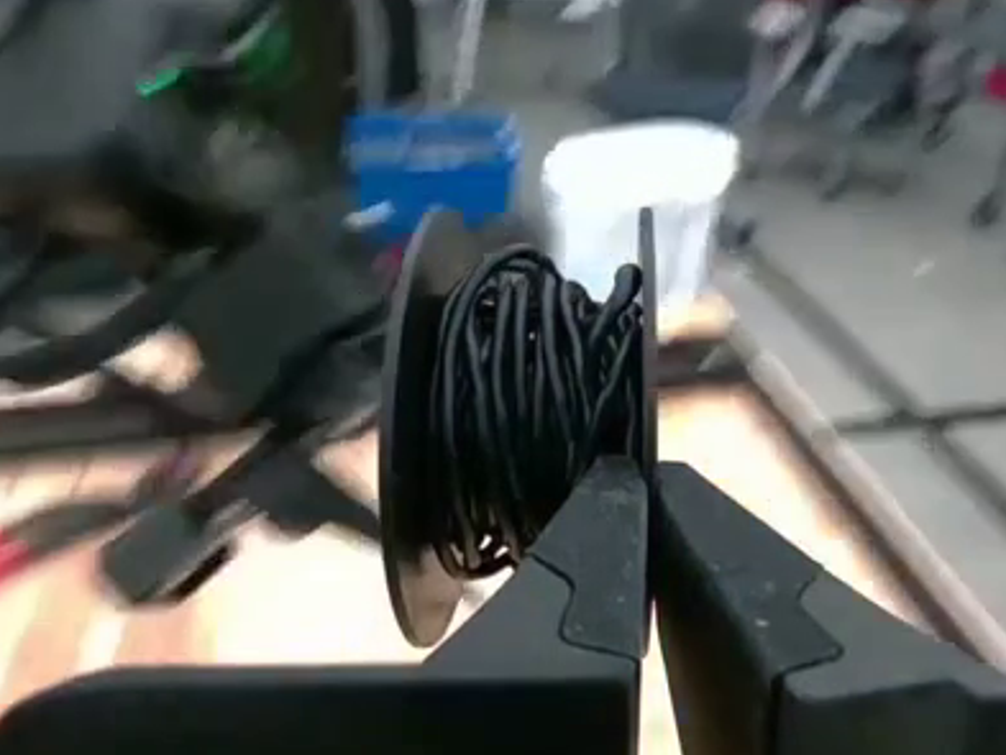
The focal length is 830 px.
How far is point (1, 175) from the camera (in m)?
0.201
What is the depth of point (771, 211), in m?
3.437
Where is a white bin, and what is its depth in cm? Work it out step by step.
Location: (648, 165)
Edge pixels: (543, 194), (715, 221)
Span in the image = √((715 - 543)² + (221 - 194)²) = 174 px
True span ≈ 41.2 cm
Depth = focal length × true span / span in the image = 830 × 41.2 / 174 = 196.5 cm
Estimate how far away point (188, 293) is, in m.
0.245
